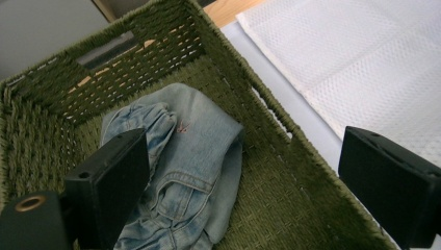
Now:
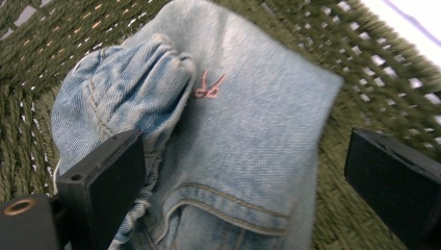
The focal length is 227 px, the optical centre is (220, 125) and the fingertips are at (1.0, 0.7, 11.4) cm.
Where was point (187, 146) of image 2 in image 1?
[171, 156]
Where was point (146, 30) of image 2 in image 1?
[154, 96]
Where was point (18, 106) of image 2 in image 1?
[66, 132]
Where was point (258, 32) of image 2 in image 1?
[208, 103]
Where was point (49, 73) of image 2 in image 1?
[87, 111]
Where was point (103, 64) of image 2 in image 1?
[134, 114]
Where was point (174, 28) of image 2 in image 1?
[169, 97]
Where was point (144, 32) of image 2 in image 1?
[153, 96]
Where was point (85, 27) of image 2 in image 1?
[115, 86]
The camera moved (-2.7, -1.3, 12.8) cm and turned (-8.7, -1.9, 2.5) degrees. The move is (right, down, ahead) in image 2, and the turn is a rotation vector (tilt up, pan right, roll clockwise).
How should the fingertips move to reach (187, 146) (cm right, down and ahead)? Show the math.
Same point in image 1: (171, 156)
Lens distortion: small, but there's too little parallax to triangulate reliably
Estimated depth ≈ 11.7 cm
Right of the camera = (x - centre x) * depth / focal length = (187 - 220) * 11.7 / 227 = -1.7 cm
Down from the camera = (y - centre y) * depth / focal length = (146 - 125) * 11.7 / 227 = 1.1 cm
From the fingertips = (right, down, depth) - fingertips = (-1.7, 1.1, 11.7) - (1.0, 0.7, 11.4) = (-2.7, 0.4, 0.3) cm
Would the fingertips close on that exact spot? maybe
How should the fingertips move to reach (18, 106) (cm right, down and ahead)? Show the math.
Same point in image 1: (66, 132)
Lens distortion: small
Corrected for the turn = (66, 132) rotated by (8.7, 1.9, -2.5) degrees = (76, 104)
Shift in x = 76 - 18 = 58 px
Pixels from centre = 76 - 220 = -144 px
Depth = (focal length * move right - pixels from centre * move ahead) / shift = (227 * (-2.7) - (-144) * 12.8) / 58 = (-612.9 - (-1843.2)) / 58 = 1230.3 / 58 = 21.2 cm
Right of the camera ≈ -19.2 cm
Down from the camera ≈ -1.8 cm
From the fingertips = (right, down, depth) - fingertips = (-19.2, -1.8, 21.2) - (1.0, 0.7, 11.4) = (-20.2, -2.5, 9.8) cm
Would the fingertips close on that exact spot? no
